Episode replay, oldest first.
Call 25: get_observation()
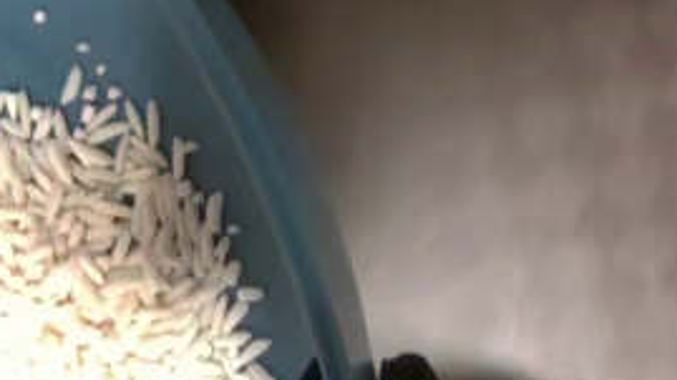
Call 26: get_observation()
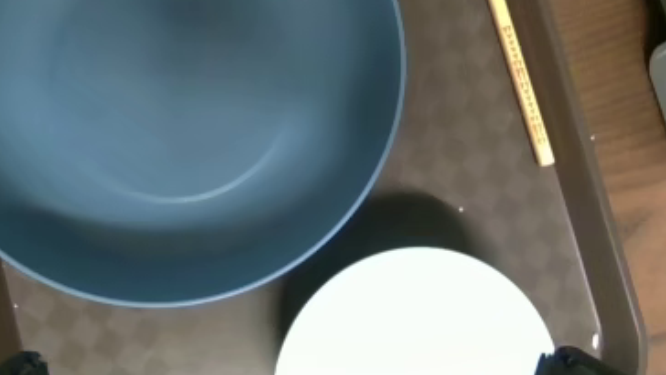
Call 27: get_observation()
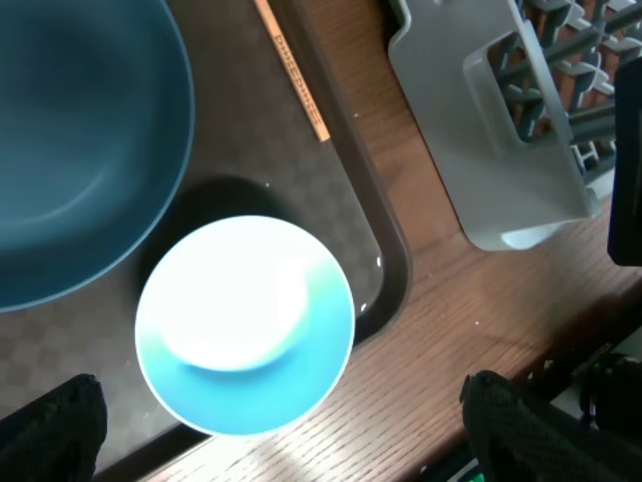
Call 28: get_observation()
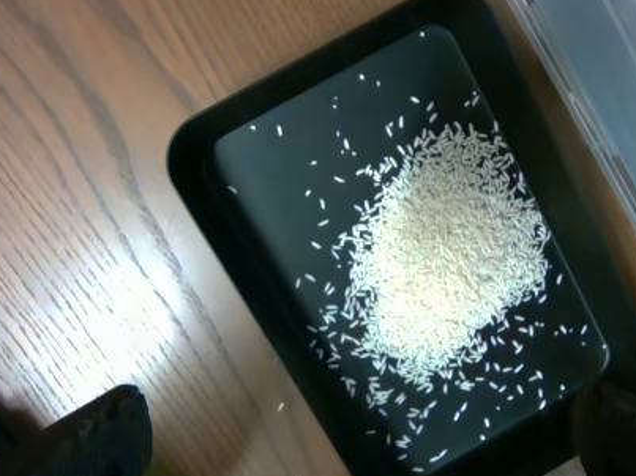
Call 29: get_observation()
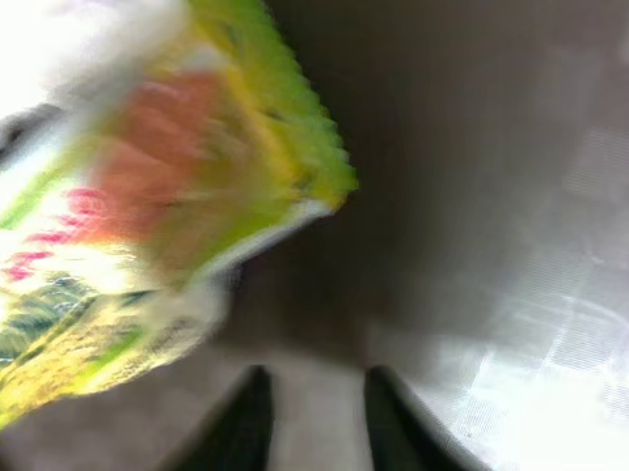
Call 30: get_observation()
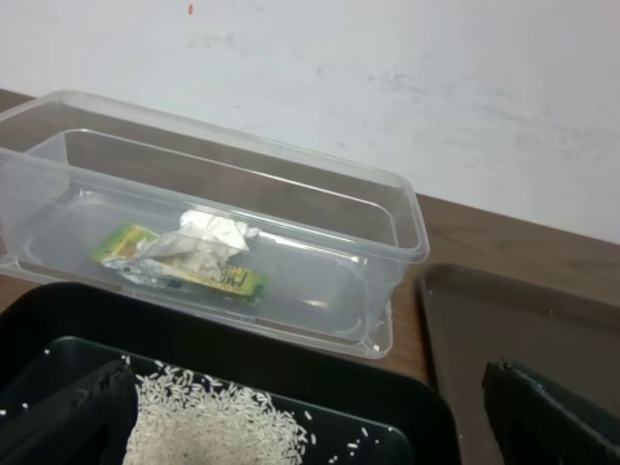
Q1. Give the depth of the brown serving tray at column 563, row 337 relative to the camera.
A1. I'd estimate 41.0 cm.

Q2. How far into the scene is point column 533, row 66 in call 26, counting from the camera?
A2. Approximately 30.7 cm.

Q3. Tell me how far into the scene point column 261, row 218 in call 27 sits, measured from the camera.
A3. About 23.4 cm from the camera.

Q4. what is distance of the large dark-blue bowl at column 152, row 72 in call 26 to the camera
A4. The large dark-blue bowl at column 152, row 72 in call 26 sits about 27.9 cm away.

